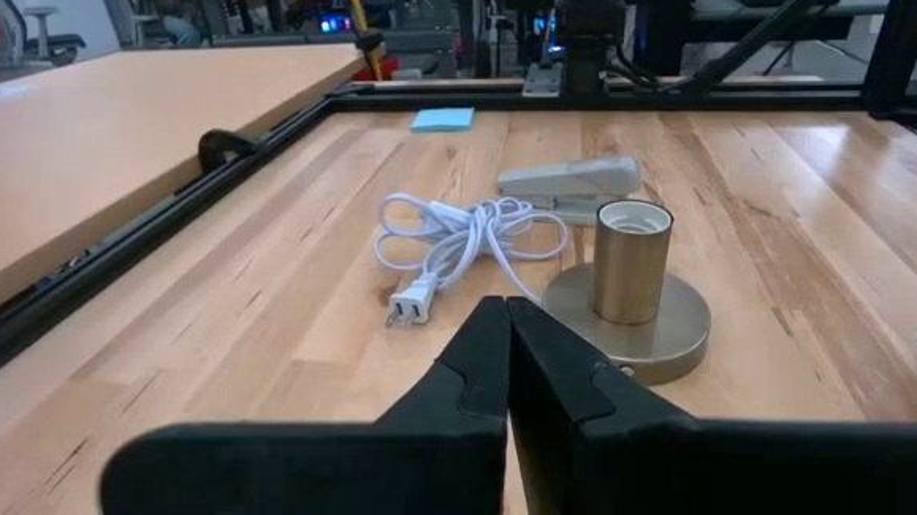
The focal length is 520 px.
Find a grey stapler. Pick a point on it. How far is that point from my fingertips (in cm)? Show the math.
Where the fingertips would meet: at (511, 325), depth ≈ 11.0 cm
Grey stapler: at (566, 189), depth ≈ 41.0 cm
Forward = object depth − fingertip depth = 41.0 − 11.0 = 30.0 cm
Right of the fingertips ≈ 7.2 cm
Down from the fingertips ≈ -5.6 cm
Distance = √(forward² + right² + down²) = √(30.0² + 7.2² + (-5.6)²) = 31.4 cm
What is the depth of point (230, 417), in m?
0.27
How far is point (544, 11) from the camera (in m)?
1.03
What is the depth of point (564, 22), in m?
0.63
